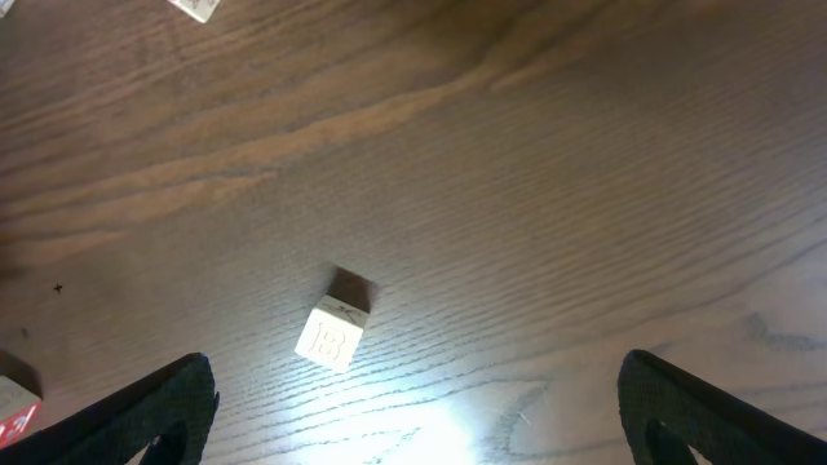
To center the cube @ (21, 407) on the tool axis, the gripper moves 25 cm to the left and 14 cm down.
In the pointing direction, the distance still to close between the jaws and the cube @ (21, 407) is 12 cm.
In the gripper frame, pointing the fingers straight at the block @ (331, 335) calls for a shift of 4 cm to the left and 8 cm down.
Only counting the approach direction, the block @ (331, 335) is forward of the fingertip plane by 11 cm.
